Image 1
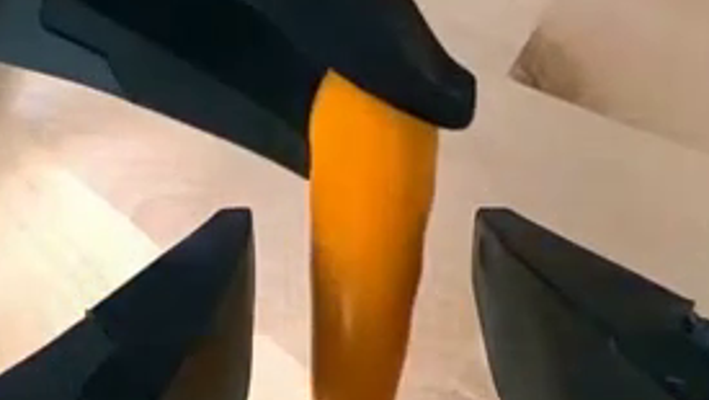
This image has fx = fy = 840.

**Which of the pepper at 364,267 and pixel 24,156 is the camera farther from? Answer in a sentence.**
Pixel 24,156 is more distant.

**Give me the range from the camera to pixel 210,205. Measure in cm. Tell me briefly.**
Around 26.7 centimeters.

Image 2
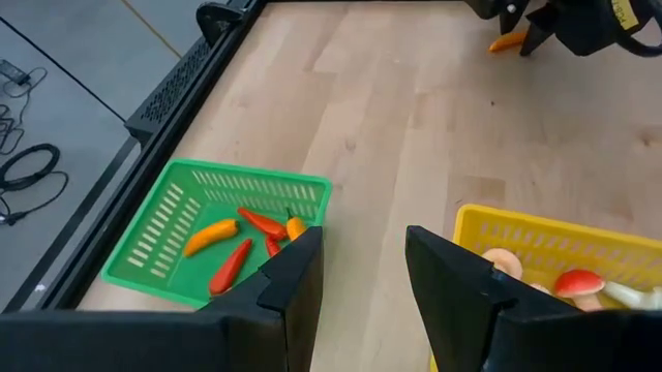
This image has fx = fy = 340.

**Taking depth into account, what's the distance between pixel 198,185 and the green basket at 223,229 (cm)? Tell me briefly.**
5.0 centimeters

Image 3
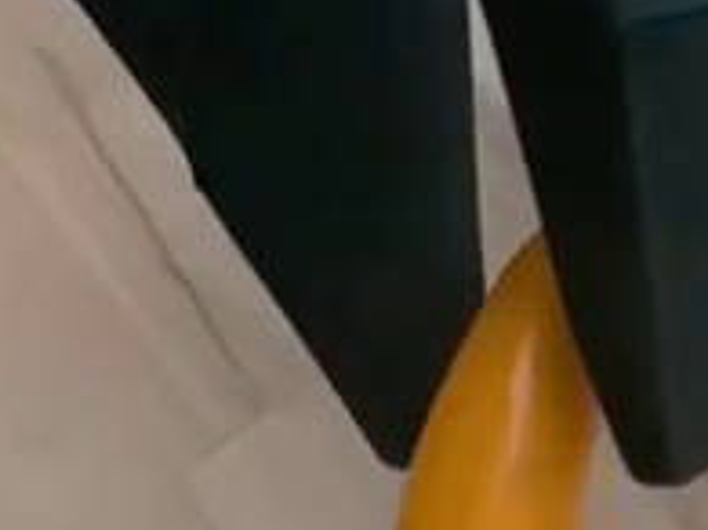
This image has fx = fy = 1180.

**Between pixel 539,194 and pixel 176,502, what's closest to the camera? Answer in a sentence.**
Pixel 539,194 is nearer the lens.

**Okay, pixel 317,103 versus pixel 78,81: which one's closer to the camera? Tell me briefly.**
Going with pixel 317,103.

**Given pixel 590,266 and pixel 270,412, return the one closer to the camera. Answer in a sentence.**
Pixel 590,266 is closest.

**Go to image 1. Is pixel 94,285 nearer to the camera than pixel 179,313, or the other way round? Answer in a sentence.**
Pixel 179,313 is nearer the lens.

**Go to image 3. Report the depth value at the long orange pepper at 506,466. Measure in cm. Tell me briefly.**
Approximately 9.6 centimeters.

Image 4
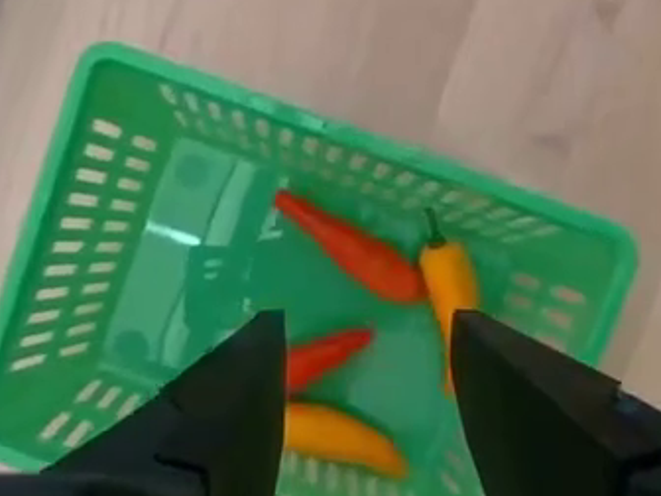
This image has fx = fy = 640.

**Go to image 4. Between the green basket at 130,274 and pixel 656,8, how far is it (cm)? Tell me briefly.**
Somewhere around 20.1 centimeters.

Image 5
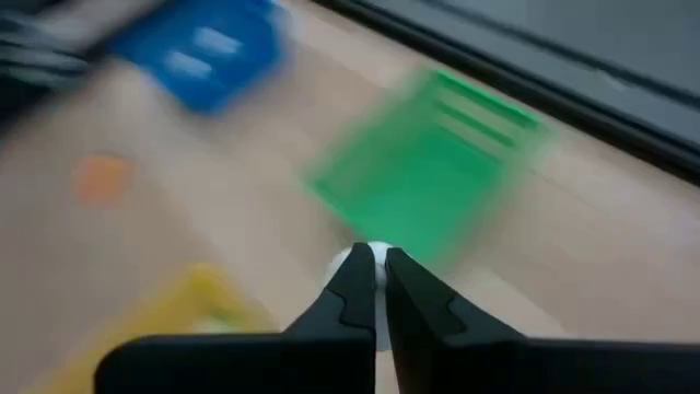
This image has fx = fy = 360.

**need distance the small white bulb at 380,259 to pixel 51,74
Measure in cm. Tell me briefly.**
Somewhere around 55.4 centimeters.

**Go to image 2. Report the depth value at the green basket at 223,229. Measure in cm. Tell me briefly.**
29.6 centimeters from the camera.

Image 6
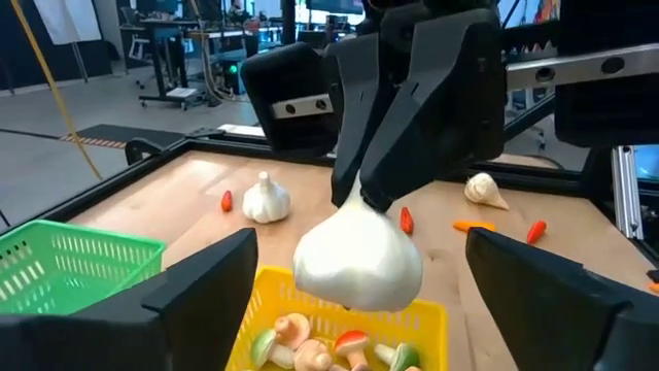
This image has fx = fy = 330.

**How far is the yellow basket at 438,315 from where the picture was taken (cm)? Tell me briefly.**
Maybe 24.2 centimeters.

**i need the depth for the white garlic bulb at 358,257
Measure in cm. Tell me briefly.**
Depth: 9.0 centimeters.

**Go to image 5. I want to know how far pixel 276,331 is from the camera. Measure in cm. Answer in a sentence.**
I'd estimate 26.6 centimeters.

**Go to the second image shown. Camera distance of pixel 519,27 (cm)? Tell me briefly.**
Approximately 38.9 centimeters.

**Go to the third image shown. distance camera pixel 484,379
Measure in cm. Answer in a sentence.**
Its depth is about 10.0 centimeters.

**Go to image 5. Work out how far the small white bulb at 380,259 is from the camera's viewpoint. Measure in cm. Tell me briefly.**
Roughly 9.6 centimeters.

